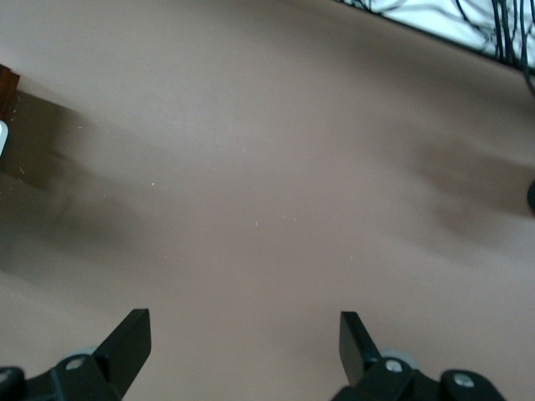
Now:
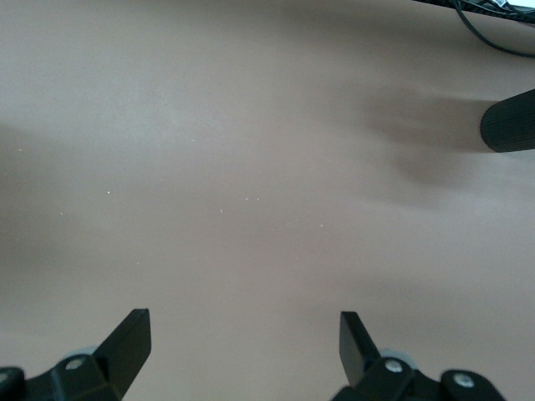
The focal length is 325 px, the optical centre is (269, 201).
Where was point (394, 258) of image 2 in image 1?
[417, 305]
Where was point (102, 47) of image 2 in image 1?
[177, 47]
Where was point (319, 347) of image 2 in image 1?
[325, 378]
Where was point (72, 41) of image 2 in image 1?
[151, 37]
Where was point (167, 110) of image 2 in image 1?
[225, 117]
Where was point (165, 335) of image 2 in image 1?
[176, 333]
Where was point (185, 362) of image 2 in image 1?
[190, 364]
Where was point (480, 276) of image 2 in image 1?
[501, 341]
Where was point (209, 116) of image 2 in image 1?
[264, 131]
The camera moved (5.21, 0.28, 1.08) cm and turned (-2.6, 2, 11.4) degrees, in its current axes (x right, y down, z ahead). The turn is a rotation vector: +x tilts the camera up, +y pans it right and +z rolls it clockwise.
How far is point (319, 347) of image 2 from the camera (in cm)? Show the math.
Same point in image 1: (325, 378)
Lens distortion: small
Corrected for the turn = (325, 378) rotated by (2.6, -2, -11.4) degrees = (344, 345)
Disparity in x = 344 - 319 = 25 px
Pixels from centre = 344 - 269 = 75 px
Depth = (focal length * move right - pixels from centre * move ahead) / disparity = (325 * 5.21 - 75 * 1.08) / 25 = (1693.25 - 81) / 25 = 1612.25 / 25 = 64.5 cm
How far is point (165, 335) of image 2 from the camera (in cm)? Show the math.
Same point in image 1: (176, 333)
Lens distortion: small
Corrected for the turn = (176, 333) rotated by (2.6, -2, -11.4) degrees = (192, 334)
Disparity in x = 192 - 165 = 27 px
Pixels from centre = 192 - 269 = -77 px
Depth = (focal length * move right - pixels from centre * move ahead) / disparity = (325 * 5.21 - (-77) * 1.08) / 27 = (1693.25 - (-83.16)) / 27 = 1776.41 / 27 = 65.8 cm
